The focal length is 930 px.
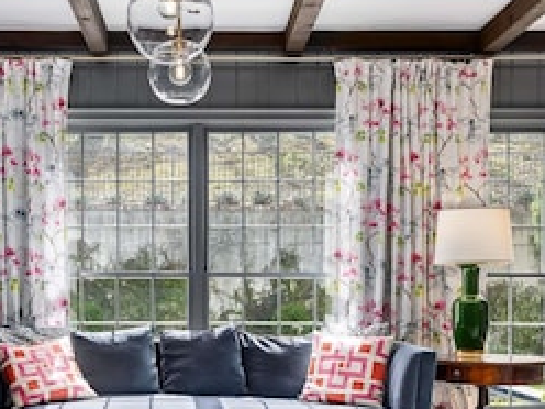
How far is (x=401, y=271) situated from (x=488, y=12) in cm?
153

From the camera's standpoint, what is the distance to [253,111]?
5791 millimetres

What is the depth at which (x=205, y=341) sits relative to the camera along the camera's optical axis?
507cm

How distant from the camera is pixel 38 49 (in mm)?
5648

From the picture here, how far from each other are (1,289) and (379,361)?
2.25 m

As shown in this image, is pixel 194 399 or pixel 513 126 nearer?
pixel 194 399

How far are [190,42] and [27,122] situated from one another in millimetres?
2801

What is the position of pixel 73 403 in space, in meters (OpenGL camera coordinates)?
(-1.00, -0.99, -4.55)

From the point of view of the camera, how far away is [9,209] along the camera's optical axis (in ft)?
17.9

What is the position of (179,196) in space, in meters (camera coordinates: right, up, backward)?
(-0.58, 0.04, -5.79)

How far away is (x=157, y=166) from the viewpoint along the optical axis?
5802mm

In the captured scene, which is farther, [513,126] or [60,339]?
[513,126]

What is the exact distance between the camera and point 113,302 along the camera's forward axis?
5732 millimetres

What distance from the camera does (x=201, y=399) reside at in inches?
188

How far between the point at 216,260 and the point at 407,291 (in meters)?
1.18

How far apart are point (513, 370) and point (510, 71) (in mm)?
2079

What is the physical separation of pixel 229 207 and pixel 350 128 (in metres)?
0.87

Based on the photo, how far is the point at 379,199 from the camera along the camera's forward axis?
5635 millimetres

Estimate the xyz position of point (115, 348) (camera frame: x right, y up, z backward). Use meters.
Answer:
(-0.85, -0.78, -4.97)

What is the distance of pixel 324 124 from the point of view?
5851mm

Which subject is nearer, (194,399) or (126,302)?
(194,399)
